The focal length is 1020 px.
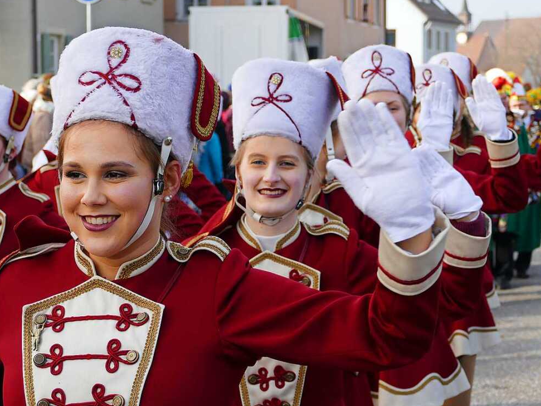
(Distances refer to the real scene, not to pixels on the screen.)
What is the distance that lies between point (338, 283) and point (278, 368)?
0.40m

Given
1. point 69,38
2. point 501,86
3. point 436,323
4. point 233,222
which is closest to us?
point 436,323

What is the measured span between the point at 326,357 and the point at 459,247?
722mm

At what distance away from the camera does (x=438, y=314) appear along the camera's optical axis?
231 centimetres

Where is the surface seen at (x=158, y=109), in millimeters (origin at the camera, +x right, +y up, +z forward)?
(-273, 228, 2490)

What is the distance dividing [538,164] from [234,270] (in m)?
3.63

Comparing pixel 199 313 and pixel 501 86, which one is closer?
pixel 199 313

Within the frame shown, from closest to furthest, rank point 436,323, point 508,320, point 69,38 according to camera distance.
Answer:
1. point 436,323
2. point 508,320
3. point 69,38

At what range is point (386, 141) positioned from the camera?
2136 millimetres

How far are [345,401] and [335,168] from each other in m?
1.60

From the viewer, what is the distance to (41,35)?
18741 mm

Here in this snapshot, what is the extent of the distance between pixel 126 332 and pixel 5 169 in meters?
2.18

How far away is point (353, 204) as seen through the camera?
451 cm

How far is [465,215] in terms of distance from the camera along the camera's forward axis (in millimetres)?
2790

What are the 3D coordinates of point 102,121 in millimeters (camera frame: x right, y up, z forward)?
(-403, 196, 2440)

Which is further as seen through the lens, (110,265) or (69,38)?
(69,38)

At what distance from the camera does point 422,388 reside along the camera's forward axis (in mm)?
4376

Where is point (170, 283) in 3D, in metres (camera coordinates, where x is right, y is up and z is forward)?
(-0.24, -0.20, 2.48)

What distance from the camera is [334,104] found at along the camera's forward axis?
3.79 metres

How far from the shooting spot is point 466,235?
285 cm

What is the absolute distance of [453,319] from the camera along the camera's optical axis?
2804mm

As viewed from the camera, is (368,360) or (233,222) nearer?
(368,360)

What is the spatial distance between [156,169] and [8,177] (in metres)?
2.12
